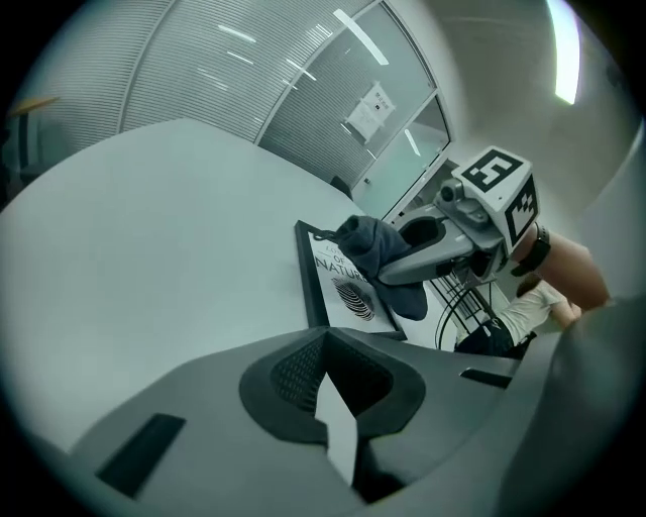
**Question:** Depth of the bunched cloth at [375, 250] from the viewer (centimetres)? Number only.
**Answer:** 13

**Question:** Does the camera see the surface at [420, 161] at a greater distance than the surface at [419, 253]? (Y/N)
**Answer:** Y

**Question:** Estimate the true distance between the surface at [416, 281] and the bunched cloth at [375, 250]. Measure in centimetres. Number only.
**Answer:** 6

**Question:** farther from camera: the surface at [416, 281] or the surface at [403, 122]?
**Answer:** surface at [403, 122]

